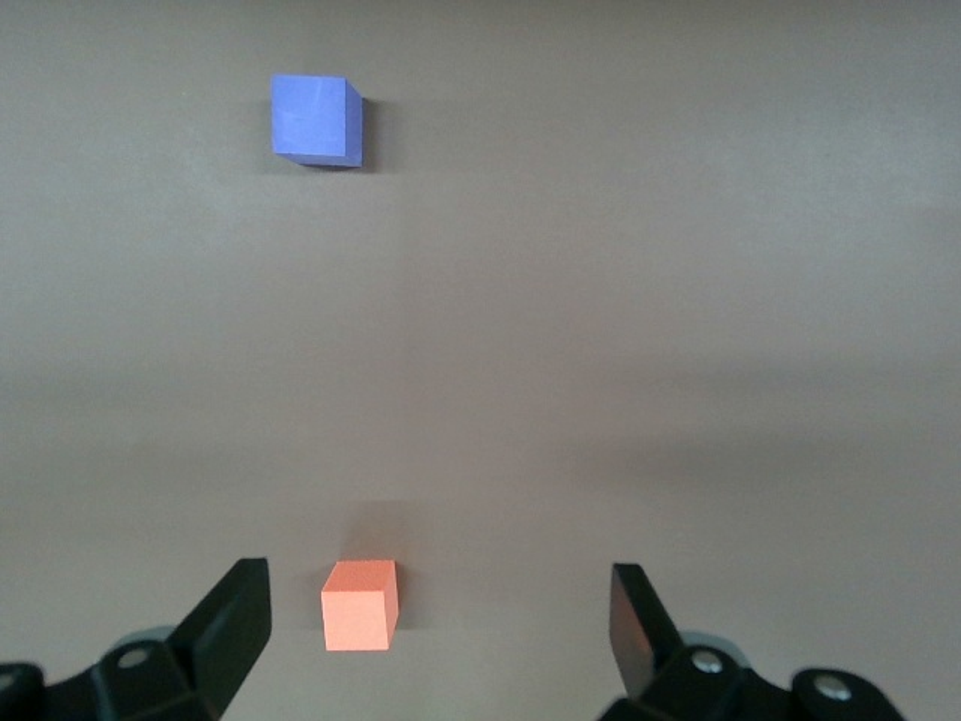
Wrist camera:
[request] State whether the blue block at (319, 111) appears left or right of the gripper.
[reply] Left
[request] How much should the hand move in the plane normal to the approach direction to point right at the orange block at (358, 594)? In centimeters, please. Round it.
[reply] Left 10 cm, down 20 cm
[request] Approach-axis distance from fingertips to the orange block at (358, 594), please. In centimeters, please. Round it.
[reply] Approximately 36 cm
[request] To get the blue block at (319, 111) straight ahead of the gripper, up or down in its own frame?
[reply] Up
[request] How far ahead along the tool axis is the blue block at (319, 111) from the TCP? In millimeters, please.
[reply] Approximately 328 mm
